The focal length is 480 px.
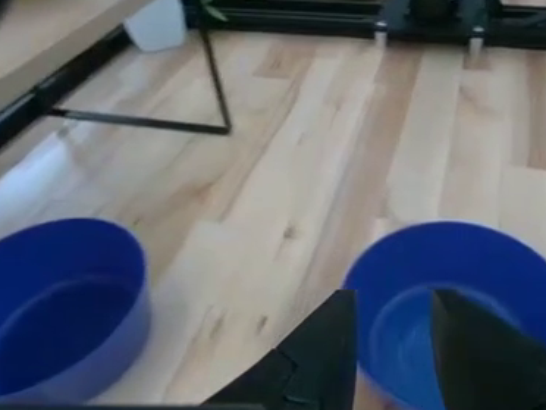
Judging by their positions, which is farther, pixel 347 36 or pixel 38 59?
pixel 347 36

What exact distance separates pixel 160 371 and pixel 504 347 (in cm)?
25.0

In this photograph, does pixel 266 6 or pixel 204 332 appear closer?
pixel 204 332

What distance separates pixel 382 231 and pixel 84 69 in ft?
1.369

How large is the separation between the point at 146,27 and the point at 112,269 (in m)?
0.364

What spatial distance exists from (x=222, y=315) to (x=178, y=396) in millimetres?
55

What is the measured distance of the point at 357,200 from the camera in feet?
1.202

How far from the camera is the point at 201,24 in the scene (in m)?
0.398

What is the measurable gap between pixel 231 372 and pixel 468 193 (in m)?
0.218

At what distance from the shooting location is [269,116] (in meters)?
0.474

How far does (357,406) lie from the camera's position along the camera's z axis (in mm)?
248

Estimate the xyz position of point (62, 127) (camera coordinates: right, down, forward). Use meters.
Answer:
(-0.203, -0.076, 0.512)

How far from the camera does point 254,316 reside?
0.994 feet

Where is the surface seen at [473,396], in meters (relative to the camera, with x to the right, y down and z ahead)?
(0.033, 0.032, 0.073)

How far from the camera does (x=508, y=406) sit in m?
0.061

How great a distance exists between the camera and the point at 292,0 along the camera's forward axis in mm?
630

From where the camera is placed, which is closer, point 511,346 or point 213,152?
point 511,346

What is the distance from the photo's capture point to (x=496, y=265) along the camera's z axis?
0.262 meters

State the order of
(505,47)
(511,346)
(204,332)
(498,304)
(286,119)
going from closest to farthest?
(511,346) < (498,304) < (204,332) < (286,119) < (505,47)

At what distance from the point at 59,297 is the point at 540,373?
32.7cm

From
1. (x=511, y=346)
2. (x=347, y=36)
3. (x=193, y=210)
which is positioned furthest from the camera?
(x=347, y=36)

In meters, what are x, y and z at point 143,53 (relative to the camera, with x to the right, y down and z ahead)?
(-0.153, -0.181, 0.616)

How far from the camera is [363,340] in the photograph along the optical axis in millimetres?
267
